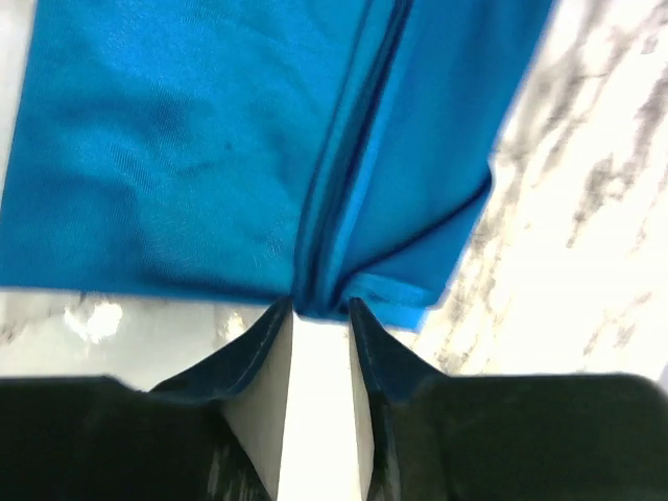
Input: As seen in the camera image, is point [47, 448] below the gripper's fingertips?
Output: Yes.
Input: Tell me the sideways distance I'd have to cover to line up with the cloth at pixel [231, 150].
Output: For the cloth at pixel [231, 150]: 2.9 cm left.
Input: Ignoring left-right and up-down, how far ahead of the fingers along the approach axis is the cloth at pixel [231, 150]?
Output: Roughly 3.3 cm ahead of the tips.
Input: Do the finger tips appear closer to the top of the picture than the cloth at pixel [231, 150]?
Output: No.
